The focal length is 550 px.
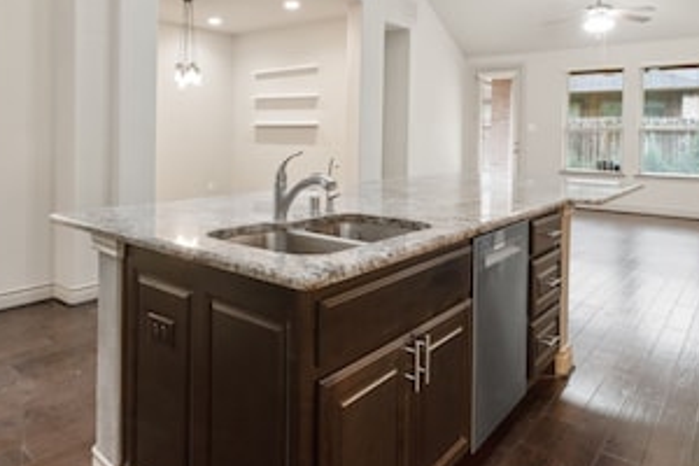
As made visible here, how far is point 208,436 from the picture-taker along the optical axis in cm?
159

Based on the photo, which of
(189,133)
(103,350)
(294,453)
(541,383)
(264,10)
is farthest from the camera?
(189,133)

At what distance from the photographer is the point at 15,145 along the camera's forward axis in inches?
133

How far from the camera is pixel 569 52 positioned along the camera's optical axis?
8944 mm

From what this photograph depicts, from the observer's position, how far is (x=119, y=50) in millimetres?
3437

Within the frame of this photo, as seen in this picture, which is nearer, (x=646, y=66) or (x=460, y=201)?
(x=460, y=201)

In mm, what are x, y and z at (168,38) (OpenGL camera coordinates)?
(-2416, 2597, -6731)

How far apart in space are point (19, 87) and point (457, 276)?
3.09 m

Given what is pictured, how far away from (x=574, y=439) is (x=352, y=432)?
144 centimetres

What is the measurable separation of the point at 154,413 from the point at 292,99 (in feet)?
19.7

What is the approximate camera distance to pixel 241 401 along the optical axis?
1.49 m

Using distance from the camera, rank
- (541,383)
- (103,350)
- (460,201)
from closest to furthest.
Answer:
1. (103,350)
2. (460,201)
3. (541,383)

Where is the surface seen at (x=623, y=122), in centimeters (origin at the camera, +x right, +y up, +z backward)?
(398, 178, -882)

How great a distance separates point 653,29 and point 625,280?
4795 millimetres

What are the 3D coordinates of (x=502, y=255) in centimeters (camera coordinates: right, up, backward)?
(56, -5, -231)

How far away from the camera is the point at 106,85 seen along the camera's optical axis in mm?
3510

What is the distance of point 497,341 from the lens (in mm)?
2365

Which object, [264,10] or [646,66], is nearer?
[264,10]

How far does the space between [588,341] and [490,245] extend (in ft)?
6.03

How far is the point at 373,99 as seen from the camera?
613cm

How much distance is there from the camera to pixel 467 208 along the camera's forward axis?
2.38m

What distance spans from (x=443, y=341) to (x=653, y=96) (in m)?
8.18

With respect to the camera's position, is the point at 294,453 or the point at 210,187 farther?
the point at 210,187
